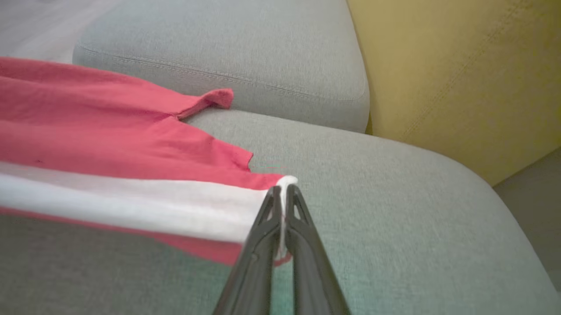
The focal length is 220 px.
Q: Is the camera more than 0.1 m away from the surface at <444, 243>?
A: Yes
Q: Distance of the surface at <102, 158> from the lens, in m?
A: 0.153 m
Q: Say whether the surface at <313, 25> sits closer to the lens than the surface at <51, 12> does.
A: Yes
